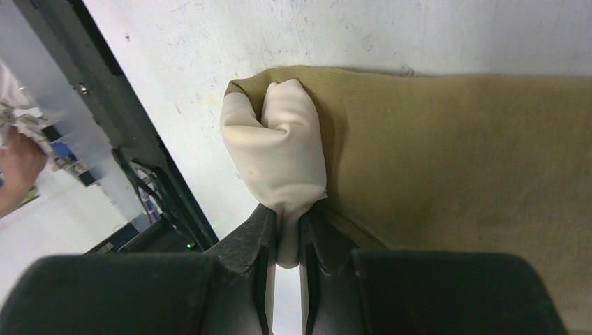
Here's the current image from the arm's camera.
(1) How far to the side of the end effector does the olive cloth located at [457, 153] lie?
Solution: Approximately 4.4 centimetres to the right.
